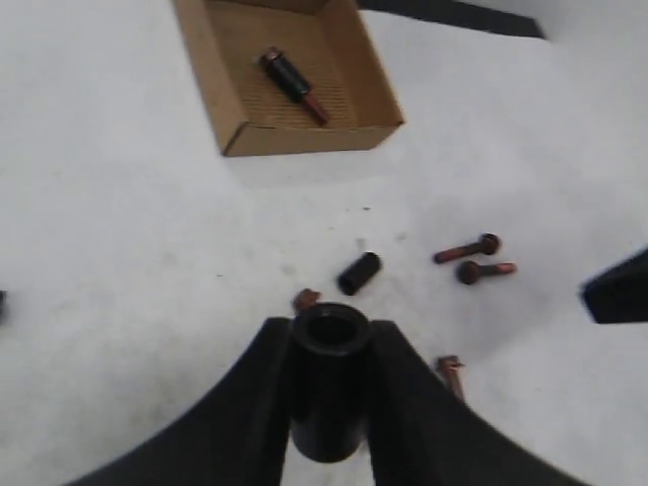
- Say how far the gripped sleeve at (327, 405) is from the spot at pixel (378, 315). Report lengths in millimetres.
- That's roughly 254 millimetres.
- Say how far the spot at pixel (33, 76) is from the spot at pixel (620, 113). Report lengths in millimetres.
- That's roughly 698 millimetres.
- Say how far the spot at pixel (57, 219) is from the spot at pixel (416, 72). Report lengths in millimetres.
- That's roughly 367 millimetres.
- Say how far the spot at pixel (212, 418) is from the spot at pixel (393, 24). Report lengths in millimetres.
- That's roughly 512 millimetres.
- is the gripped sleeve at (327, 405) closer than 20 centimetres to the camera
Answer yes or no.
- yes
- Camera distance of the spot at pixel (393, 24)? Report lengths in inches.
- That's 21 inches.
